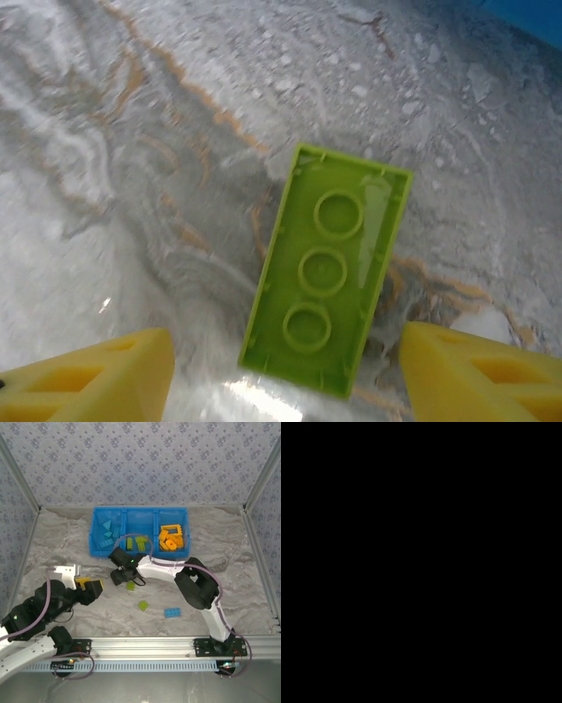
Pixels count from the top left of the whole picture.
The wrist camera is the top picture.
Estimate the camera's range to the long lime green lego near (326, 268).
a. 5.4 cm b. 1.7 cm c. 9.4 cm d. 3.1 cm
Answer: c
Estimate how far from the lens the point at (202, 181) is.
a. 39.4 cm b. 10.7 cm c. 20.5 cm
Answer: b
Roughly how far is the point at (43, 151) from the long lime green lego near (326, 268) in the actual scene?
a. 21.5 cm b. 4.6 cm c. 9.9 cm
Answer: c
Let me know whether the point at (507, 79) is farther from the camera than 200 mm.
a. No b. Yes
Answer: a
